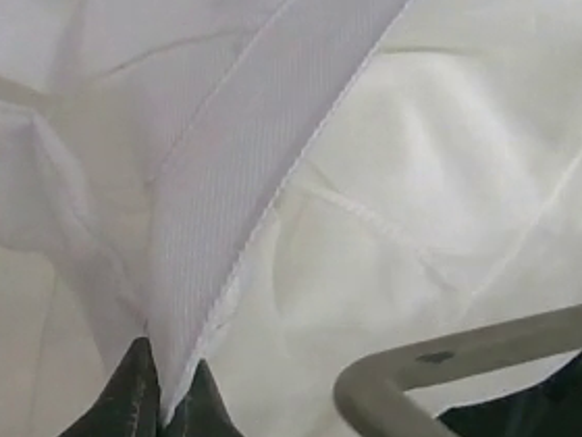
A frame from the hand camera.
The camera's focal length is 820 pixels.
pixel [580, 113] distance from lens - 26.3 centimetres
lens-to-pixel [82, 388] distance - 32.4 centimetres
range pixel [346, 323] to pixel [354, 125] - 5.8 centimetres
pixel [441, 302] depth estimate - 25.0 centimetres
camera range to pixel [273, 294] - 22.9 centimetres
